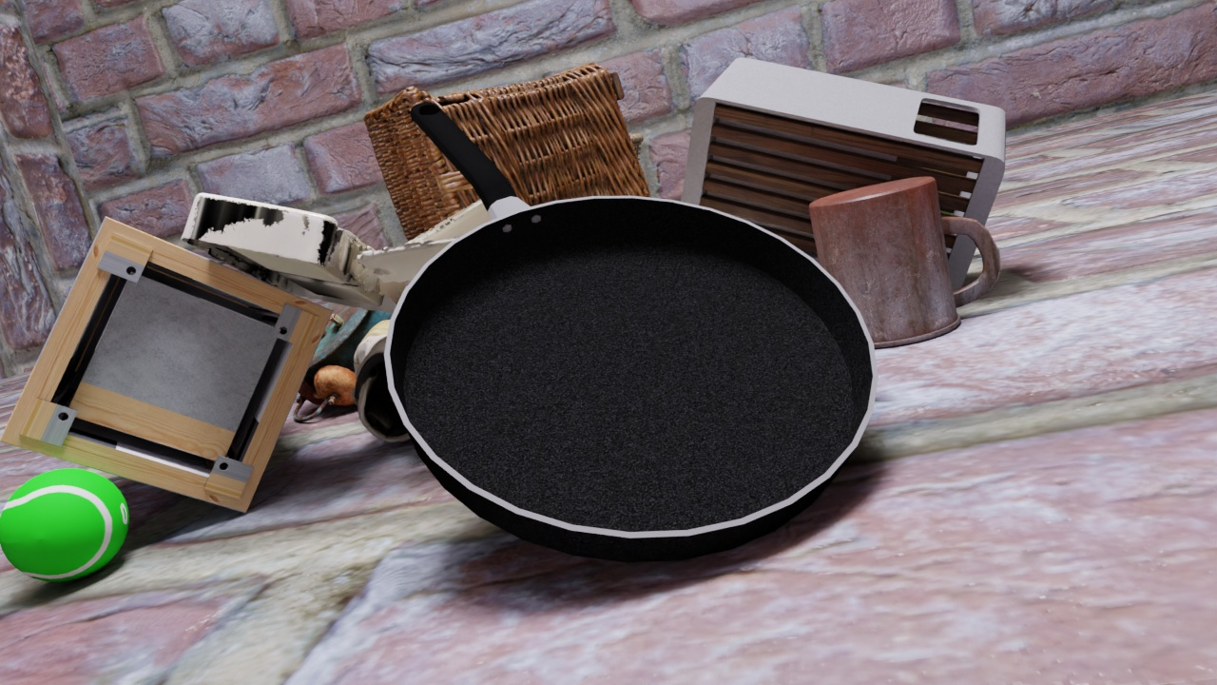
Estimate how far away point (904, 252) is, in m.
0.570
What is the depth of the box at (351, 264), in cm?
57.0
